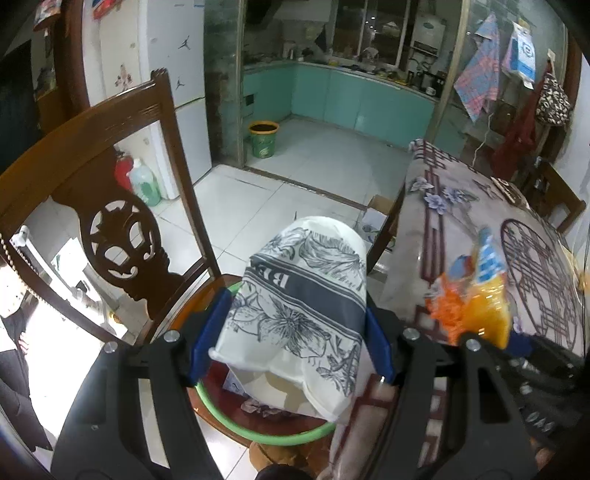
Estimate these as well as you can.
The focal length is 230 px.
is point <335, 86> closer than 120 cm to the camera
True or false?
false
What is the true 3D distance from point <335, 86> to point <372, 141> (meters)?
0.772
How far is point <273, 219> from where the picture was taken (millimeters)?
1382
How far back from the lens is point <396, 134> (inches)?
89.0
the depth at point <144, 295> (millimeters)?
397
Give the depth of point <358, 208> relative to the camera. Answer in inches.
60.3
